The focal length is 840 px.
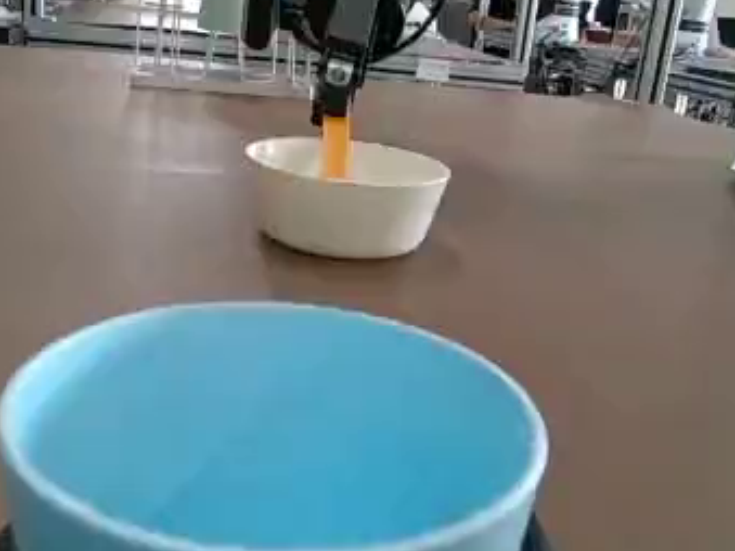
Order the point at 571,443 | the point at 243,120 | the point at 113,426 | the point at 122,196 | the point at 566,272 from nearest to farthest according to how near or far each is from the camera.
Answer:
the point at 113,426, the point at 571,443, the point at 566,272, the point at 122,196, the point at 243,120

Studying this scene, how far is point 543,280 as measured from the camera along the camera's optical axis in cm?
46.8

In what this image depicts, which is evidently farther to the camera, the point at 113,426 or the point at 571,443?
the point at 571,443

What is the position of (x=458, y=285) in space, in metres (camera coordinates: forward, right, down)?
(0.444, 0.047, 0.005)

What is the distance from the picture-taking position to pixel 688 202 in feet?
2.334

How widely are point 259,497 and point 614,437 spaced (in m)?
0.186

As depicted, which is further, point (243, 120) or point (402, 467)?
point (243, 120)

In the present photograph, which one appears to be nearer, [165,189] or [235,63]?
[165,189]

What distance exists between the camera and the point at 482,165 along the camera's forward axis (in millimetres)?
757

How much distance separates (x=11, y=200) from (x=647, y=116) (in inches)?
40.39

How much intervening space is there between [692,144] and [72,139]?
0.743 m

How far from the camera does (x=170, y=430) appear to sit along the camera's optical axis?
146mm

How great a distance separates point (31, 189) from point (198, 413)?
42.3cm

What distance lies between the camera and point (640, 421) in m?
0.320

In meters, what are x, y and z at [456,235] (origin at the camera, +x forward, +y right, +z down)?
(0.535, 0.056, -0.026)

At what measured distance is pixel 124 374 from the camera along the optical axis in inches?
5.43

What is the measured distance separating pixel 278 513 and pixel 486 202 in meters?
0.495

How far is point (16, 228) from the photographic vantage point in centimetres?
44.5

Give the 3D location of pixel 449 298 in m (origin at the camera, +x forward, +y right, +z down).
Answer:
(0.424, 0.041, 0.011)

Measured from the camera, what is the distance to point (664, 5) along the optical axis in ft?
4.818

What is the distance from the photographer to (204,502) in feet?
0.501

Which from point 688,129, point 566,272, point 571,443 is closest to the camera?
point 571,443

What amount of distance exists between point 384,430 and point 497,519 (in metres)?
0.051
